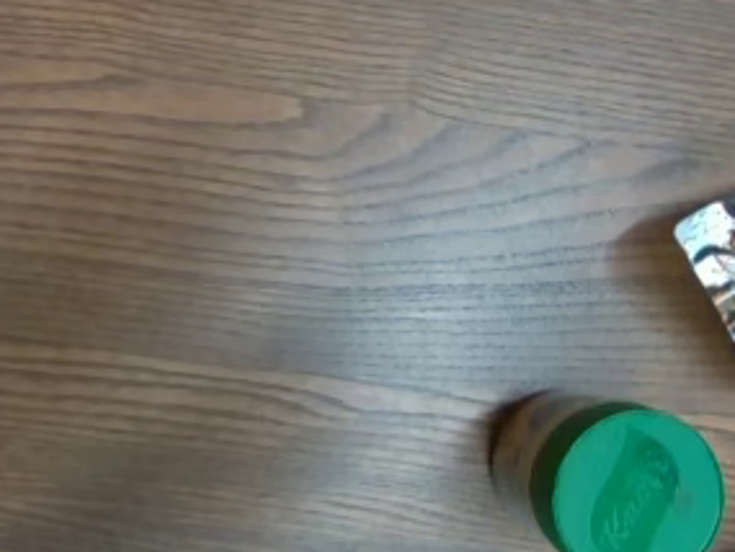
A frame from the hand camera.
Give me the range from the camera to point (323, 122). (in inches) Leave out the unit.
14.9

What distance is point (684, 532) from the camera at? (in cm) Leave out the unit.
30.0

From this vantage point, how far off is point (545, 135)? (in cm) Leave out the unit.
39.0

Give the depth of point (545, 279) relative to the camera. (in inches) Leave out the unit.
15.2

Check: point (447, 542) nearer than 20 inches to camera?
Yes

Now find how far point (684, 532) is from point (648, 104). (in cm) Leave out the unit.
19.7

